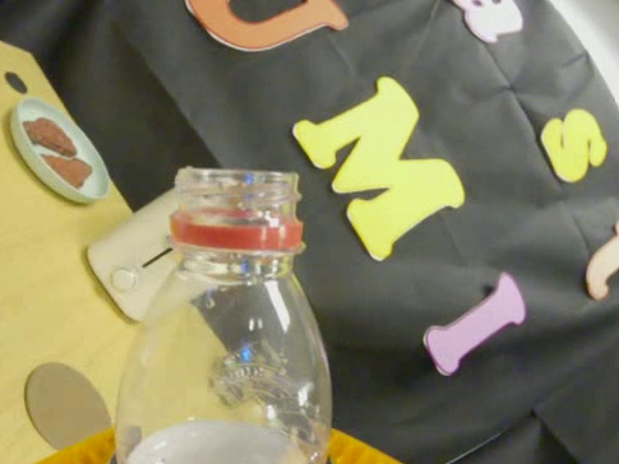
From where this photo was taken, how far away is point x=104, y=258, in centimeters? 42.9 centimeters
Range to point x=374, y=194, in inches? 33.6 inches
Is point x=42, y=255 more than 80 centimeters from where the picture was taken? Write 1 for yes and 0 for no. 0
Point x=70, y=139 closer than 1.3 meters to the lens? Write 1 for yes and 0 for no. 1
